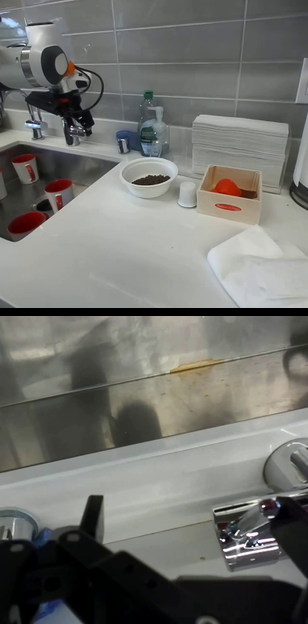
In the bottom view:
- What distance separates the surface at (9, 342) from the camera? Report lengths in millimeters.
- Approximately 333 millimeters
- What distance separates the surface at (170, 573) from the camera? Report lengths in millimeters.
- Approximately 269 millimeters
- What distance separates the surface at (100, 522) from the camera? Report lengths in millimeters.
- Approximately 143 millimeters
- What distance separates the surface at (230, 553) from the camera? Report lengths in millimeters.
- Approximately 217 millimeters
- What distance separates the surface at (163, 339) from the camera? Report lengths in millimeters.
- Approximately 373 millimeters
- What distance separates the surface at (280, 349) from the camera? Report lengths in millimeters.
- Approximately 414 millimeters
